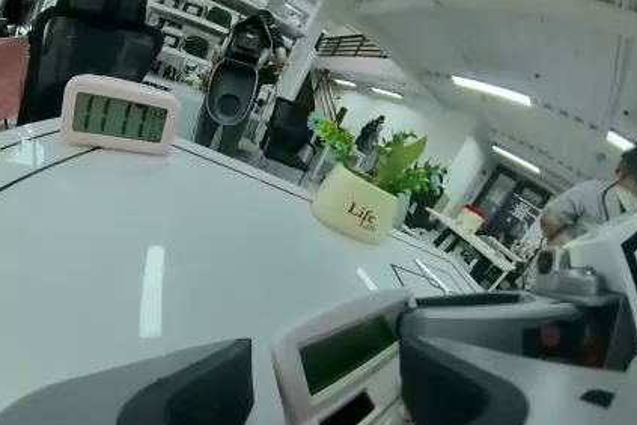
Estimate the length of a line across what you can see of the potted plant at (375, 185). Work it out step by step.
Real span ≈ 14.6 cm
Opposite edges: (357, 237), (392, 138)
Span in the image = √((392 - 357)² + (237 - 138)²) = 105 px
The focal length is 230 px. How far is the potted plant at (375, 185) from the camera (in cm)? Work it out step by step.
Depth = focal length × real span / span in the image = 230 × 14.6 / 105 = 32.0 cm
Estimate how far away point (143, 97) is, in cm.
19.5
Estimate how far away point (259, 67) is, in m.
1.38
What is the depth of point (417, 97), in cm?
435.8
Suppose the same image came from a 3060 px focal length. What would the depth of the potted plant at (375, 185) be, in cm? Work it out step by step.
Depth = focal length × real span / span in the image = 3060 × 14.6 / 105 = 425.5 cm
